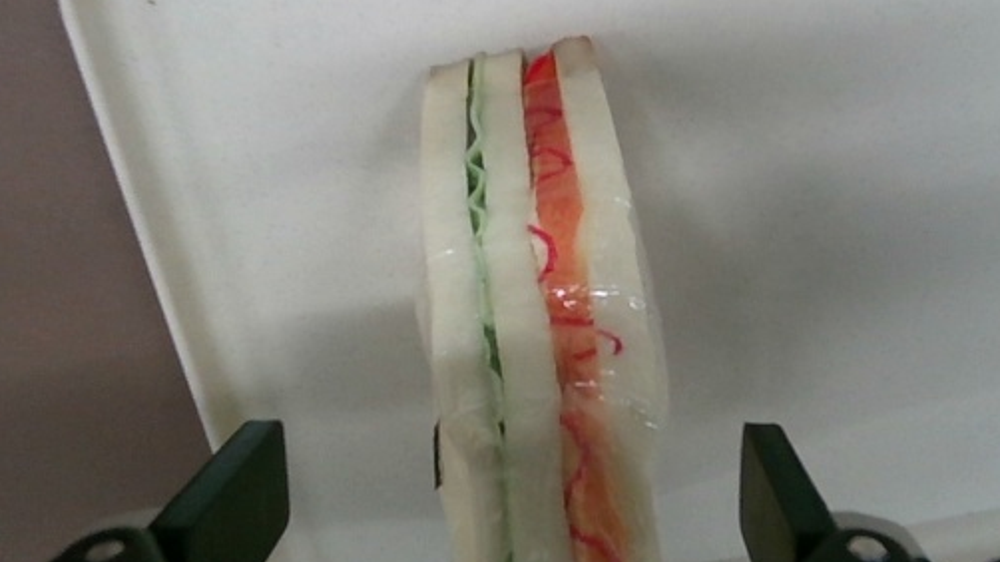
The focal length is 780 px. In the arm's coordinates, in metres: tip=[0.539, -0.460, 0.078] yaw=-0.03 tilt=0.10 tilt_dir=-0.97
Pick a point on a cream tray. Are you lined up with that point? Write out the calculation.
Cream tray: pixel (891, 56)
Where the gripper would land: (519, 433)
Error right in the picture ~ 0.108 m
Error up in the picture ~ 0.071 m
Picture right, in the arm's axes = (cos(yaw), sin(yaw)) = (cos(-0.03), sin(-0.03)) = (1.000, -0.030)
Picture up, in the arm's axes = (-sin(yaw), cos(yaw)) = (0.030, 1.000)
Move = error right * picture right + error up * picture up = 0.108 * (1.000, -0.030) + 0.071 * (0.030, 1.000) = (0.110, 0.068) m
New position = tip + move = (0.539, -0.460) + (0.110, 0.068) = (0.649, -0.392) m
Distance to move = sqrt(0.110**2 + 0.068**2) = 0.129 m
Lined up (within 0.02 m)? 0.129 >= 0.02, so no
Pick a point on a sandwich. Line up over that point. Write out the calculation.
Sandwich: pixel (532, 375)
Where the gripper would land: (519, 433)
Error right in the picture ~ 0.004 m
Error up in the picture ~ 0.015 m
Picture right, in the arm's axes = (cos(yaw), sin(yaw)) = (cos(-0.03), sin(-0.03)) = (1.000, -0.030)
Picture up, in the arm's axes = (-sin(yaw), cos(yaw)) = (0.030, 1.000)
Move = error right * picture right + error up * picture up = 0.004 * (1.000, -0.030) + 0.015 * (0.030, 1.000) = (0.004, 0.015) m
New position = tip + move = (0.539, -0.460) + (0.004, 0.015) = (0.543, -0.445) m
Distance to move = sqrt(0.004**2 + 0.015**2) = 0.016 m
Lined up before the move (within 0.02 m)? 0.016 < 0.02, so yes
